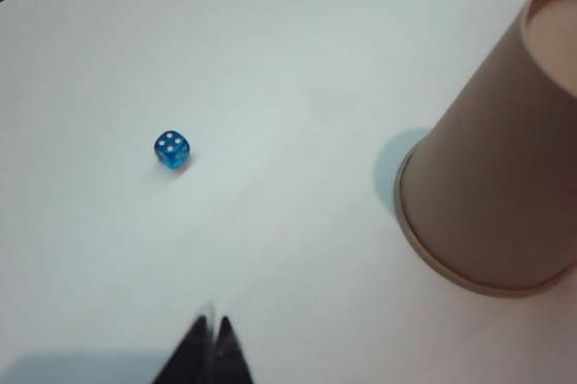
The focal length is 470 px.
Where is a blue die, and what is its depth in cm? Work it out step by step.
Pixel: (171, 147)
Edges: (159, 137), (184, 161)
Apparent size = sqrt((184 - 159)^2 + (161 - 137)^2) = 35 px
Physical size ≈ 1.5 cm
Depth = focal length * physical size / apparent size = 470 * 1.5 / 35 = 20.1 cm
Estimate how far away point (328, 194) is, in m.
0.200
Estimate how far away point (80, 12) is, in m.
0.263
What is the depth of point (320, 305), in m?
0.175
